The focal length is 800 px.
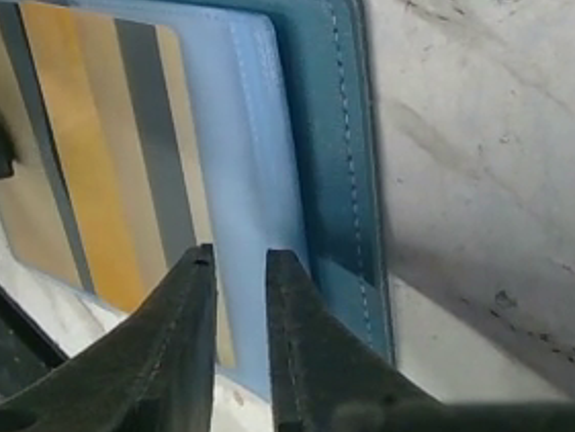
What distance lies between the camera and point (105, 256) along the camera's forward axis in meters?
0.212

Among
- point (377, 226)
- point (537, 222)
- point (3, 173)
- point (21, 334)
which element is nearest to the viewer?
point (537, 222)

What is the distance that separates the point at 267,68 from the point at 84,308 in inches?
6.38

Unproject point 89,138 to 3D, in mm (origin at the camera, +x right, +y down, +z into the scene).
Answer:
(-47, -19, 190)

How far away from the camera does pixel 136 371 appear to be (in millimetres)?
90

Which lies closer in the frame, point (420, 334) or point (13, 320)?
point (420, 334)

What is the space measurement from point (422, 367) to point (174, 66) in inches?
3.01

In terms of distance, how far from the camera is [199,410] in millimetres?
121

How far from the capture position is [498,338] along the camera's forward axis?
142 mm

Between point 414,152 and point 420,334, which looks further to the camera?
point 420,334

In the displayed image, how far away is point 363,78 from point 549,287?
4.5 cm

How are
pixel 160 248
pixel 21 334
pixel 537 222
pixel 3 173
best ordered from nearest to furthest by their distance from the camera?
pixel 537 222
pixel 160 248
pixel 3 173
pixel 21 334

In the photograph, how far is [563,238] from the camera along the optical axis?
122mm

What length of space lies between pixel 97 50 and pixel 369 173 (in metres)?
0.068

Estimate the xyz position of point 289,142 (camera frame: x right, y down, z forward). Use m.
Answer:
(0.000, -0.014, 0.147)

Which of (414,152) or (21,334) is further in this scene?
(21,334)

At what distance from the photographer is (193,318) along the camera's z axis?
0.111 m

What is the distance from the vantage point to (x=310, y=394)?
0.082 meters

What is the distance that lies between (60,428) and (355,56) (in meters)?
0.081

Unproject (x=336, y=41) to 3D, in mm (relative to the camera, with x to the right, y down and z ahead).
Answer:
(8, -29, 132)

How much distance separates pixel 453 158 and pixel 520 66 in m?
0.021

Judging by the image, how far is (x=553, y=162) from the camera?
0.117 meters

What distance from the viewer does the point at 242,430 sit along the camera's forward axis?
0.231m
